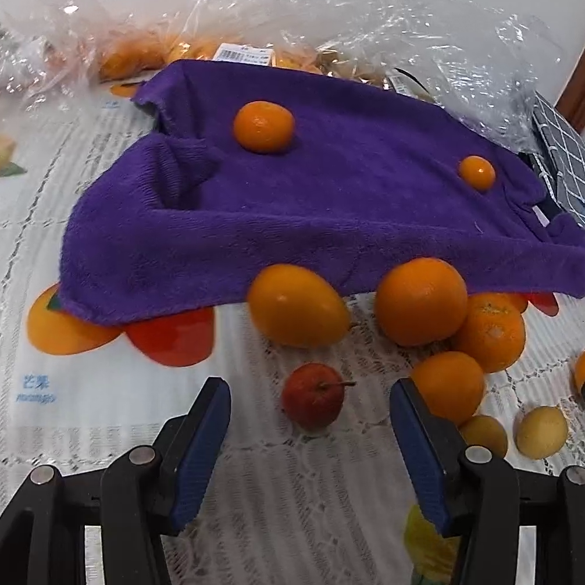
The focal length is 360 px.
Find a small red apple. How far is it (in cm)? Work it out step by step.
Pixel: (311, 393)
Edges: (298, 425), (328, 366)
Apparent size = √((328 - 298)² + (425 - 366)²) = 66 px
Actual size ≈ 2.4 cm
Depth = focal length × actual size / apparent size = 360 × 2.4 / 66 = 13.1 cm
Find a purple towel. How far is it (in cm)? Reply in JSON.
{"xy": [179, 225], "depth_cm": 12.4}
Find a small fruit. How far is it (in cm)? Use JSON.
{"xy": [448, 380], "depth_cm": 12.7}
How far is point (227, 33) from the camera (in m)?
0.296
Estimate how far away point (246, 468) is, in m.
0.112
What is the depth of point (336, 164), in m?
0.242
